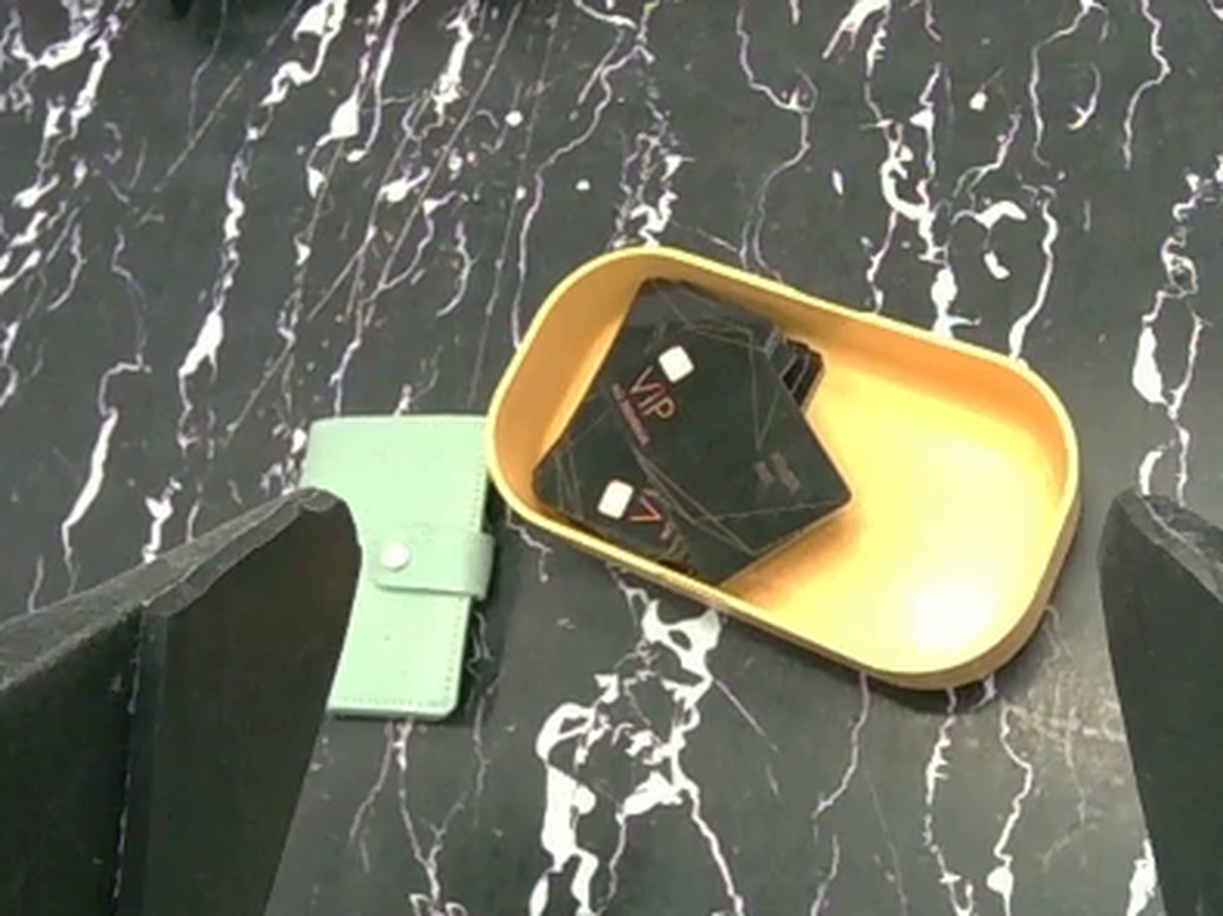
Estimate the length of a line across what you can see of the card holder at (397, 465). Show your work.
Real size: about 10.7 cm
Opposite edges: (391, 417), (415, 716)
Apparent size = sqrt((415 - 391)^2 + (716 - 417)^2) = 300 px
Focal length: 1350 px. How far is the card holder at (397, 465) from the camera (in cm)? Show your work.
Depth = focal length * real size / apparent size = 1350 * 10.7 / 300 = 48.1 cm
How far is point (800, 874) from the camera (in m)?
0.409
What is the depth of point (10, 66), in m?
0.639
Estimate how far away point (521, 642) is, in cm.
46.1
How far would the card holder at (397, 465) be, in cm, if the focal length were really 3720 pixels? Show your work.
Depth = focal length * real size / apparent size = 3720 * 10.7 / 300 = 132.7 cm
